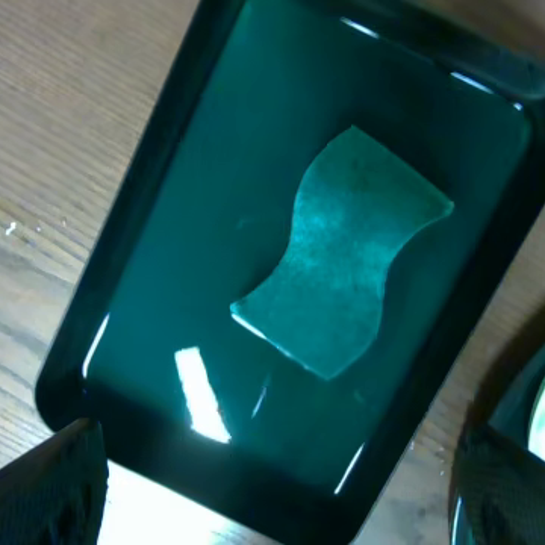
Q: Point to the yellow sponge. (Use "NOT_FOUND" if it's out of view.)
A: NOT_FOUND
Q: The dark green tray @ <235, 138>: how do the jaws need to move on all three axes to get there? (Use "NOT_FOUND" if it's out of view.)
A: 0.025 m to the left, 0.020 m up, 0.207 m forward
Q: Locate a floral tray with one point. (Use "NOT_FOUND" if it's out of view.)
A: NOT_FOUND
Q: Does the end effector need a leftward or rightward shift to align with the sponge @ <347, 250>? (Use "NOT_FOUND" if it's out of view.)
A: right
